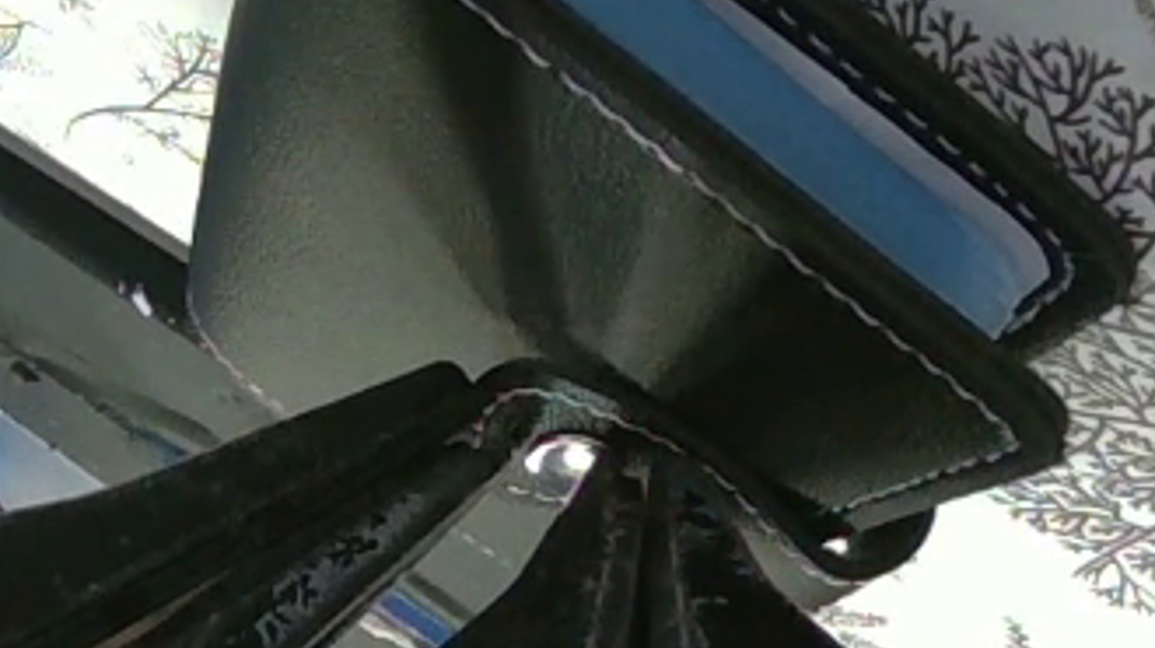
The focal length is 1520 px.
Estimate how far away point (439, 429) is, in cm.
13.4
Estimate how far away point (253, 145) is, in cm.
14.9
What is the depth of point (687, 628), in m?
0.097
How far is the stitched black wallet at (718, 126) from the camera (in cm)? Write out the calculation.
Real size ≈ 7.7 cm
Endpoints: (236, 6), (1109, 224)
Apparent size = √((1109 - 236)² + (224 - 6)²) = 900 px
Depth = focal length · real size / apparent size = 1520 · 7.7 / 900 = 13.0 cm
